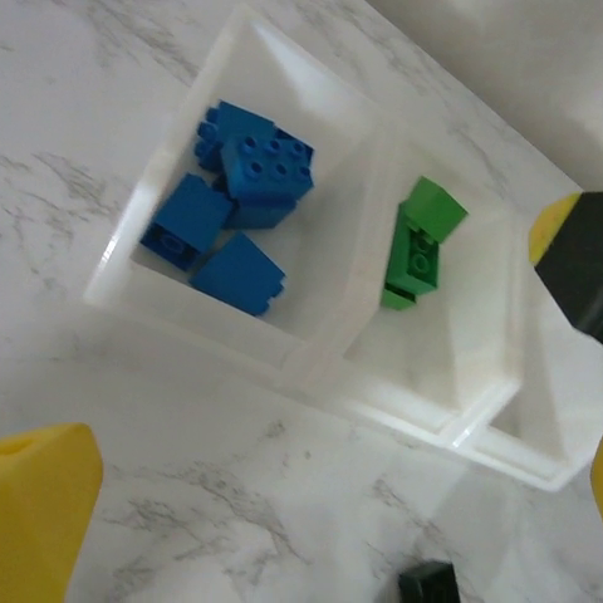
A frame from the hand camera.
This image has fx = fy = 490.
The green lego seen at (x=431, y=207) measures 38 mm across.
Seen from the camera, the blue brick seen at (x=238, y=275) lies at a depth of 274 mm.
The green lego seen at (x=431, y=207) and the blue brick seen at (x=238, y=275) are 138 mm apart.
